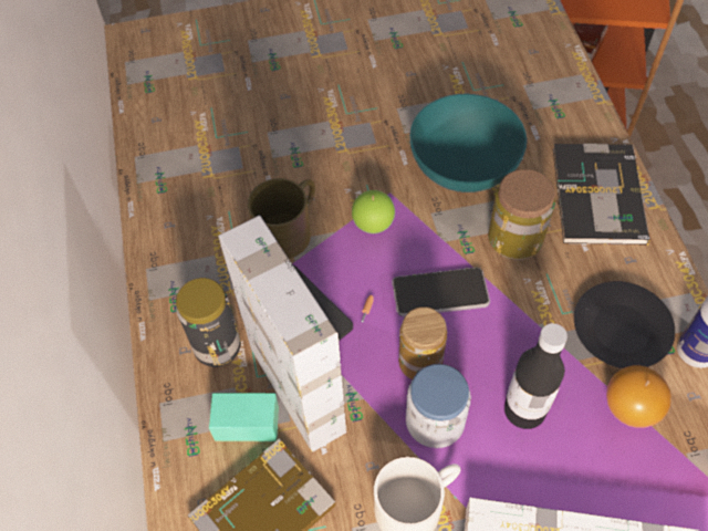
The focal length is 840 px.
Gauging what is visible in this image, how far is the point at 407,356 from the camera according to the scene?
45.84 inches

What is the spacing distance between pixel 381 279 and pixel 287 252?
153 millimetres

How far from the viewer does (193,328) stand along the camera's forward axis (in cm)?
113.2

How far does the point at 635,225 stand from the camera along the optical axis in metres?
1.339

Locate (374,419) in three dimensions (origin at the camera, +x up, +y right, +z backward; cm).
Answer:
(-21.8, 2.9, -119.3)

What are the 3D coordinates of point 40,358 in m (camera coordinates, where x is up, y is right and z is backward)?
(-0.088, -0.297, -0.793)

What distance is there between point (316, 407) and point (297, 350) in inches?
6.58

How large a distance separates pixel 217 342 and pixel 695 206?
177.9cm

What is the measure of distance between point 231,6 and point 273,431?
2.951 ft

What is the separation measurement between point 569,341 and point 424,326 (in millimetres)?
252

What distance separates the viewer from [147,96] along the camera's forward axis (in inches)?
60.18

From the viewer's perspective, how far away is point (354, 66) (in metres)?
1.555

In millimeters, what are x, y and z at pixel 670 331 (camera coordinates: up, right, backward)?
(-96, 462, -1236)

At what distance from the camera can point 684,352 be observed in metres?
1.219

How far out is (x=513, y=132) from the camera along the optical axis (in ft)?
4.601

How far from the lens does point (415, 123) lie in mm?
1391

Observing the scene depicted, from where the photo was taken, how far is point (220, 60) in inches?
61.90

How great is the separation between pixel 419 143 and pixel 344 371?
42.1 centimetres
